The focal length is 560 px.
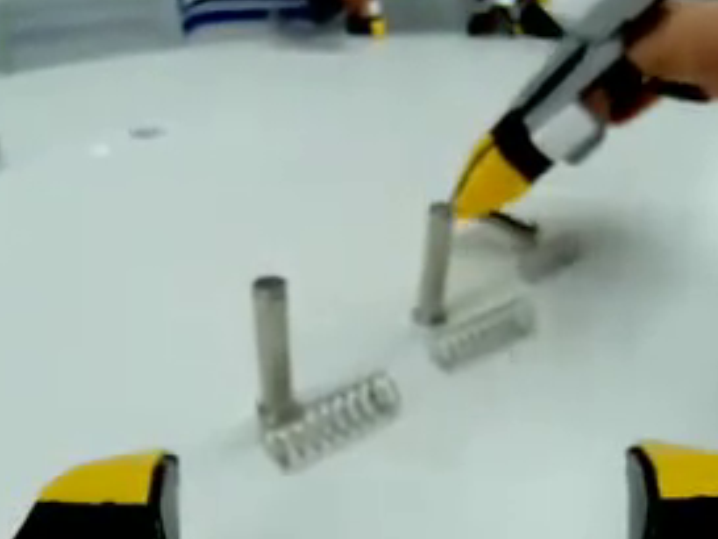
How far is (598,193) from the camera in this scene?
1.389ft

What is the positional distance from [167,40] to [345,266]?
1.029 m

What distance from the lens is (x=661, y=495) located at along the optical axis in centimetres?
8.7

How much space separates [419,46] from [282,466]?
1192 mm

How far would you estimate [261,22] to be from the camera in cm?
237.1

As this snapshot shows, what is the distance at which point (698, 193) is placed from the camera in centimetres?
43.7

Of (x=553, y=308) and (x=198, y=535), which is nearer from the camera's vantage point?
(x=198, y=535)

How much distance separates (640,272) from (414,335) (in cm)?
15.9

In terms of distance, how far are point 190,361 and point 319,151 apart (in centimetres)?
29.2

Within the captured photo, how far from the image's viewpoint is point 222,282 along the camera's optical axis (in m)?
0.287

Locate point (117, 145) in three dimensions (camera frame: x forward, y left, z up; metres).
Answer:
(0.475, 0.227, 0.109)

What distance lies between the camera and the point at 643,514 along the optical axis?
0.291ft

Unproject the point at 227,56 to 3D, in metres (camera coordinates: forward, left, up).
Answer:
(0.959, 0.249, 0.388)

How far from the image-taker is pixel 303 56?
99.1cm

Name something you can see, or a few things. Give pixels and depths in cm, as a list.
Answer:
- pins [274,348]: 18.6 cm

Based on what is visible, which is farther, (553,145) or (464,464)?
(553,145)

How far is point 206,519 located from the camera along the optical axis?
16.3 centimetres

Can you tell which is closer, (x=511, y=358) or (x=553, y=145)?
(x=511, y=358)
